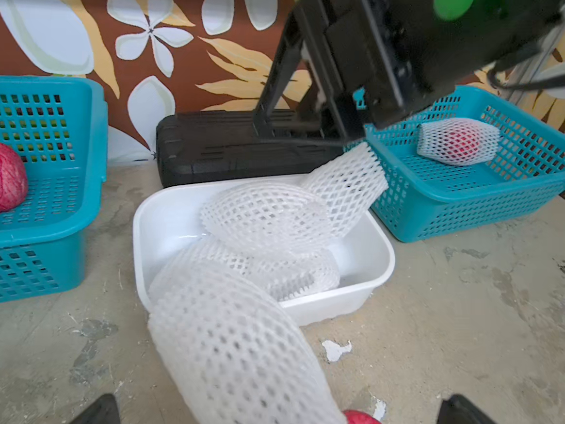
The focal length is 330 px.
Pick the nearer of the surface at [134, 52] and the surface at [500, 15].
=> surface at [500, 15]
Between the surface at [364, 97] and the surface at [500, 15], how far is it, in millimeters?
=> 56
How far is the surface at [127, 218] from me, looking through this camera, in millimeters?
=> 394
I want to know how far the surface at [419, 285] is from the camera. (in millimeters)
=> 389
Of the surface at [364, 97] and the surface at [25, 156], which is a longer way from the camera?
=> surface at [25, 156]
